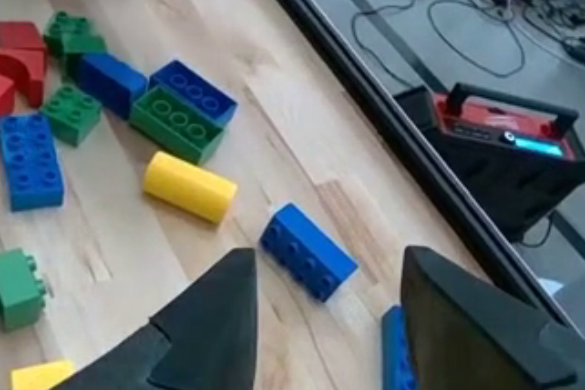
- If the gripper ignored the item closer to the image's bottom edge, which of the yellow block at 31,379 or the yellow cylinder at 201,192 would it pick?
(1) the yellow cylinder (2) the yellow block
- 1
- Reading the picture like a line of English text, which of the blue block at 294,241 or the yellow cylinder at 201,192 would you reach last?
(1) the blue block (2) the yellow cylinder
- 1
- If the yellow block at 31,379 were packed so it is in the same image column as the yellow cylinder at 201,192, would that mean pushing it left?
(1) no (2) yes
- 1
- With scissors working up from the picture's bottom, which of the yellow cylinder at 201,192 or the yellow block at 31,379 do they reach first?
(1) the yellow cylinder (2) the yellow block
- 2
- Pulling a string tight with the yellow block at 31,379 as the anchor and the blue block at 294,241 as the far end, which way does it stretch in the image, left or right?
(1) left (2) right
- 2
